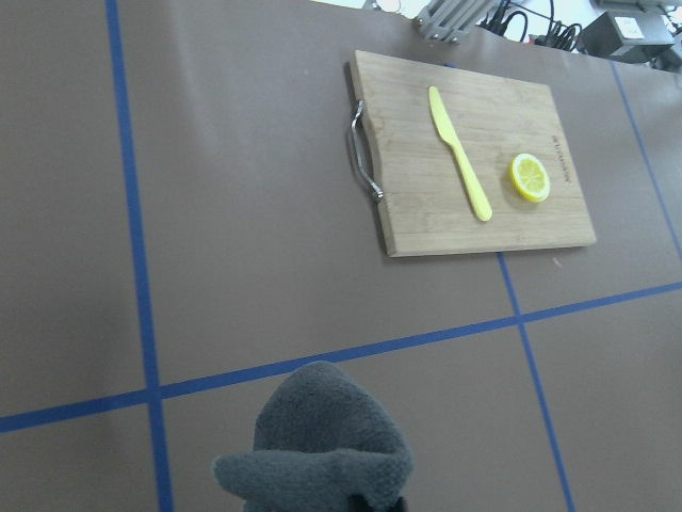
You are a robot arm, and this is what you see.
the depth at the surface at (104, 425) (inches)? 13.9 in
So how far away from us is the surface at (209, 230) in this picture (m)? 0.431 m
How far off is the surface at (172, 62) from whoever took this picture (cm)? 46.3 cm
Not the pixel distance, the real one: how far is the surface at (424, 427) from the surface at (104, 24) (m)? 0.472 m
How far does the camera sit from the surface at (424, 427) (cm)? 47.2 cm
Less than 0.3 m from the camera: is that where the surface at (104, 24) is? no
